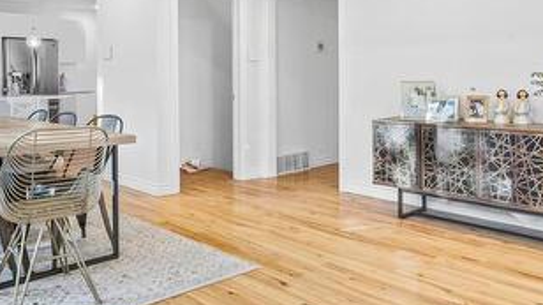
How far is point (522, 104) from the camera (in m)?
3.750
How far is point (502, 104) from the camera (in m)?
3.852
